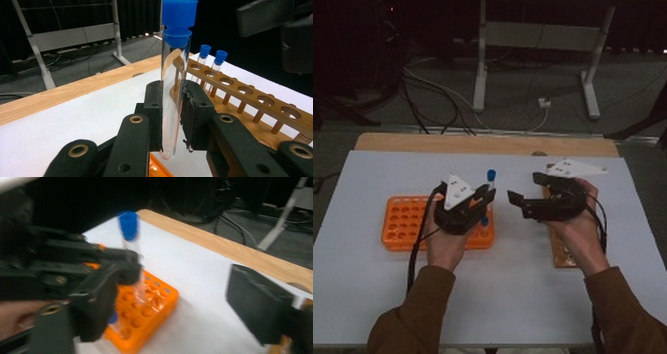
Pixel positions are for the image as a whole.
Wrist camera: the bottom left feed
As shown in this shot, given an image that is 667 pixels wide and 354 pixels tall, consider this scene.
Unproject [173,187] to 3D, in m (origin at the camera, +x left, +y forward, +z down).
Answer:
(-0.159, 1.445, -0.702)

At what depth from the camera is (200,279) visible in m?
0.345

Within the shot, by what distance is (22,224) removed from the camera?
0.146 meters

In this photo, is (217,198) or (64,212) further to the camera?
(217,198)

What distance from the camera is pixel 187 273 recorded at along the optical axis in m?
0.360

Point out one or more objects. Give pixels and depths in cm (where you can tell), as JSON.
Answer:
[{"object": "tube", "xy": [130, 246], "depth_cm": 13.7}, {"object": "blue cap", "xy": [112, 318]}, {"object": "orange rack", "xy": [155, 310], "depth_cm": 24.6}]

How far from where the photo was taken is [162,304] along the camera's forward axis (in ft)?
0.824

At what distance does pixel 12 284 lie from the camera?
0.111 meters

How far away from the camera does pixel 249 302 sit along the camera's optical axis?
2.83 inches

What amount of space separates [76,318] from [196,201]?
1.589m

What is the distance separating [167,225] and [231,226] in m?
1.308

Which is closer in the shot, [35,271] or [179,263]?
[35,271]

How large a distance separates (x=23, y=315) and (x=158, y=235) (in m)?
0.390

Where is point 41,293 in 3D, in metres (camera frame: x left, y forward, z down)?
(0.086, 0.119, 0.021)

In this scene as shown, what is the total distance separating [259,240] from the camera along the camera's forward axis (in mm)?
1418

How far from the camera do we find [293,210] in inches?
65.38

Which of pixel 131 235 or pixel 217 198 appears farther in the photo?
pixel 217 198

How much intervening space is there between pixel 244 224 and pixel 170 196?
2.624ft
